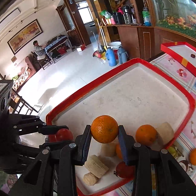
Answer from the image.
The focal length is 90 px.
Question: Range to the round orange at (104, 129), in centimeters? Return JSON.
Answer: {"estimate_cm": 9.9}

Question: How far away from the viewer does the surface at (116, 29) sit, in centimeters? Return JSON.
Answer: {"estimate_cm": 159.6}

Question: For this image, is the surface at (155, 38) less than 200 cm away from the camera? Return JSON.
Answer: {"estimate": true}

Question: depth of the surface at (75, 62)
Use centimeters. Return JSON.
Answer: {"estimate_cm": 239.0}

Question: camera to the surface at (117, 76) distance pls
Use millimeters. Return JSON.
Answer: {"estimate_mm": 243}

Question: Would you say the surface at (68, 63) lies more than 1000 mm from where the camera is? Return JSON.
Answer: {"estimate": true}

